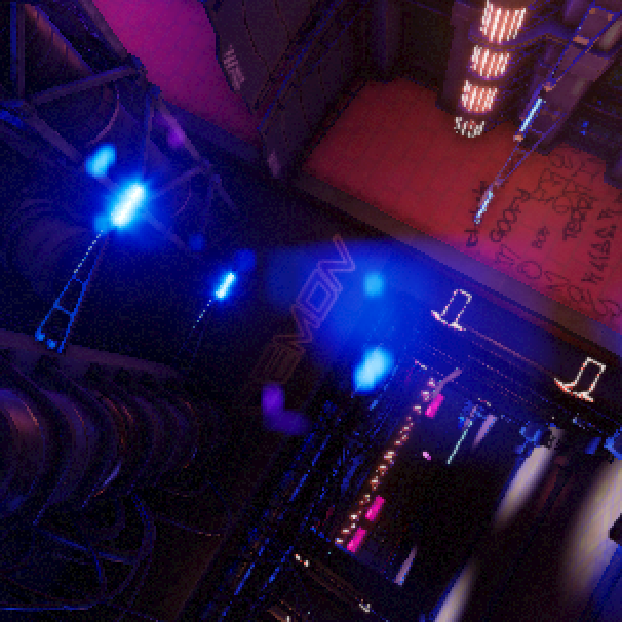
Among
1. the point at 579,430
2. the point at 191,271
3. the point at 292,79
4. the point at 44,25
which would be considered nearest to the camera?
the point at 44,25

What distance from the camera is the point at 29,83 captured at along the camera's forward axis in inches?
372

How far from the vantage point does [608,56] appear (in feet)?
43.5

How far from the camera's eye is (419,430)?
68958 mm

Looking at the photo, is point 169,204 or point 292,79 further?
point 169,204

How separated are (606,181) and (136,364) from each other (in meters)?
12.8

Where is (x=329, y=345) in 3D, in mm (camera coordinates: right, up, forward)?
(403, -928, 19797)

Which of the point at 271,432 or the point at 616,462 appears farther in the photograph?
the point at 616,462

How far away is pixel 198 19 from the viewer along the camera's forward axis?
65.0 feet

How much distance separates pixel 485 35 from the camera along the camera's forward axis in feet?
44.8

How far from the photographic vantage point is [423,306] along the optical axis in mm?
22205

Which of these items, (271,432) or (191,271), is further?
(191,271)

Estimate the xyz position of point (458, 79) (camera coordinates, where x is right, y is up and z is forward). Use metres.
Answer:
(3.64, 5.97, 16.90)

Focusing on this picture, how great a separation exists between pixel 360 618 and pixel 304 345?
21.3 meters

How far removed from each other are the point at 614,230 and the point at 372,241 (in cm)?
628

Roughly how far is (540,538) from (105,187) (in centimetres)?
2218

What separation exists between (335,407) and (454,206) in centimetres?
864

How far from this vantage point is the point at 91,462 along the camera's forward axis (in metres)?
10.0

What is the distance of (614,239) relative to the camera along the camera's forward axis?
1778 cm

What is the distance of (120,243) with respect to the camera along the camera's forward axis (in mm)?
21625

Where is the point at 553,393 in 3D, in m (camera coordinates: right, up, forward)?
(9.24, -3.03, 27.93)

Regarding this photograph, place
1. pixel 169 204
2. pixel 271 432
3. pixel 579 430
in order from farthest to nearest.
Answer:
pixel 579 430 → pixel 271 432 → pixel 169 204

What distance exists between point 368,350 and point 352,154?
7622 mm
